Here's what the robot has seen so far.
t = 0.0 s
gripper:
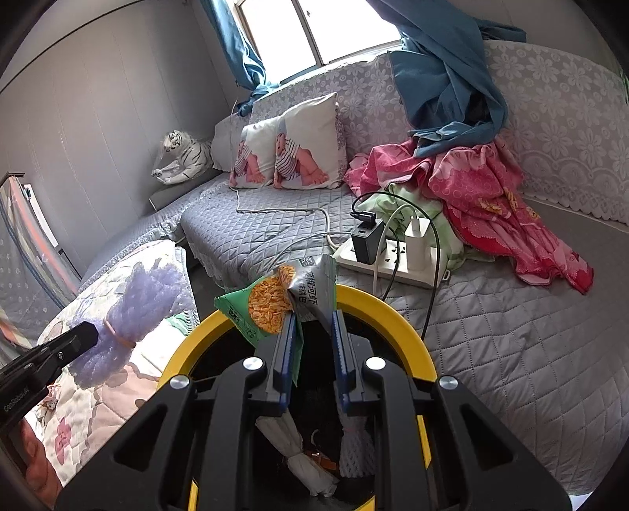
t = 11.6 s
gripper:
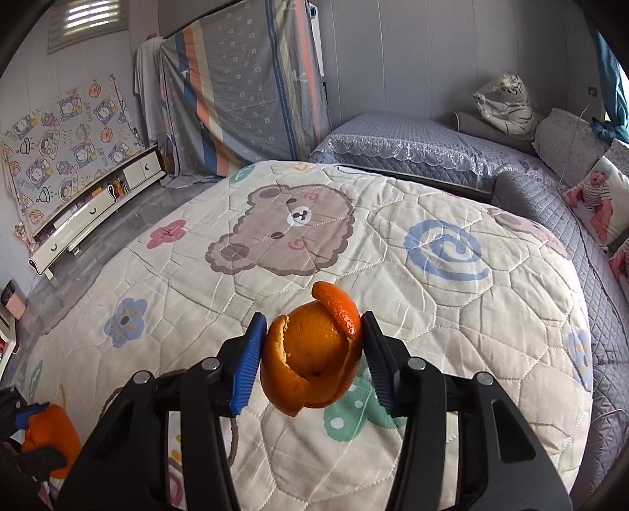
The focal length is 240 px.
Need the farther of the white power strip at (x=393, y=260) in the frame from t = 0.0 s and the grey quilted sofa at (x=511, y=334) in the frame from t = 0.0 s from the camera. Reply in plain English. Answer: Comparing the grey quilted sofa at (x=511, y=334) in the frame from t = 0.0 s and the white power strip at (x=393, y=260) in the frame from t = 0.0 s, the more distant object is the white power strip.
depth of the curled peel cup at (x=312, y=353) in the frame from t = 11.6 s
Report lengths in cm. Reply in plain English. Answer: The curled peel cup at (x=312, y=353) in the frame from t = 11.6 s appears at a camera distance of 10.4 centimeters.
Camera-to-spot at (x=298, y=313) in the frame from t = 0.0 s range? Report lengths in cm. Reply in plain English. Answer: The distance between the lens and the spot at (x=298, y=313) in the frame from t = 0.0 s is 12.5 centimeters.
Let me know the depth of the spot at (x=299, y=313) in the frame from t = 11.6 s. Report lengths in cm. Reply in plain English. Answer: From the lens, the spot at (x=299, y=313) in the frame from t = 11.6 s is about 11.5 centimeters away.
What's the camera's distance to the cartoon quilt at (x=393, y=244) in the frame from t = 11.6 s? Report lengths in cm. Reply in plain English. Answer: The cartoon quilt at (x=393, y=244) in the frame from t = 11.6 s appears at a camera distance of 28.9 centimeters.
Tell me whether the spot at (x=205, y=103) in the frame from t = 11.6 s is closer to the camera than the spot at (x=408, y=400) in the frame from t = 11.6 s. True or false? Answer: false
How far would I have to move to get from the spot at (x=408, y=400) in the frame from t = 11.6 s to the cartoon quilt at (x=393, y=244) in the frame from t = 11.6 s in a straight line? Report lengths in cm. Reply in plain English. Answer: The distance separating the spot at (x=408, y=400) in the frame from t = 11.6 s and the cartoon quilt at (x=393, y=244) in the frame from t = 11.6 s is roughly 24.3 centimeters.
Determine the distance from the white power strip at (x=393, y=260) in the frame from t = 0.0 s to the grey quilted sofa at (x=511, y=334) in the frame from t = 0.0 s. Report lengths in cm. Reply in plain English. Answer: Taking depth into account, the white power strip at (x=393, y=260) in the frame from t = 0.0 s and the grey quilted sofa at (x=511, y=334) in the frame from t = 0.0 s are 22.5 centimeters apart.
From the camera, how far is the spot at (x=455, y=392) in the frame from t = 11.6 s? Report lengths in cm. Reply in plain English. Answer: Relative to the camera, the spot at (x=455, y=392) in the frame from t = 11.6 s sits at a depth of 6.4 centimeters.
